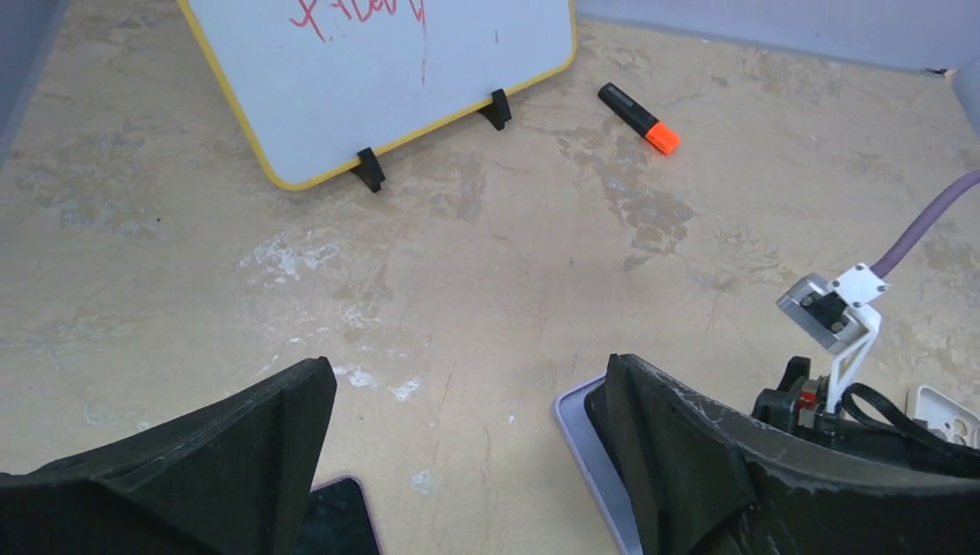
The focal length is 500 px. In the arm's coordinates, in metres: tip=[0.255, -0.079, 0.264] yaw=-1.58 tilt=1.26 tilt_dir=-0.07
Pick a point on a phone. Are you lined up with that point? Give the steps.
Phone: at (335, 528)
Spot straight below the gripper: (420, 451)
Gap right in the image: about -0.055 m
Gap up in the image: about -0.053 m
Image right, in the arm's axes = (cos(yaw), sin(yaw)) = (cos(-1.58), sin(-1.58)) = (-0.009, -1.000)
Image up, in the arm's axes = (-sin(yaw), cos(yaw)) = (1.000, -0.009)
Move = gap right * image right + gap up * image up = -0.055 * (-0.009, -1.000) + (-0.053) * (1.000, -0.009) = (-0.053, 0.055) m
Target = tip + move = (0.255, -0.079) + (-0.053, 0.055) = (0.202, -0.024) m
Length of the move = sqrt((-0.053)^2 + 0.055^2) = 0.076 m
Lined up (within 0.02 m)? 0.076 >= 0.02, so no
